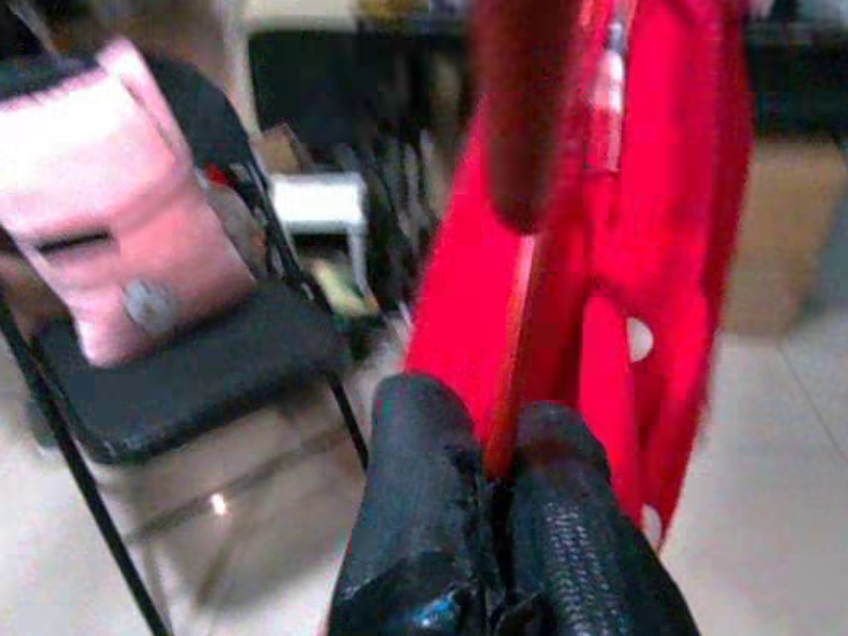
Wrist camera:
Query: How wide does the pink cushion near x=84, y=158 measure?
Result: 25.8 cm.
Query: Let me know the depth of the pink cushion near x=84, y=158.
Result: 83.8 cm.
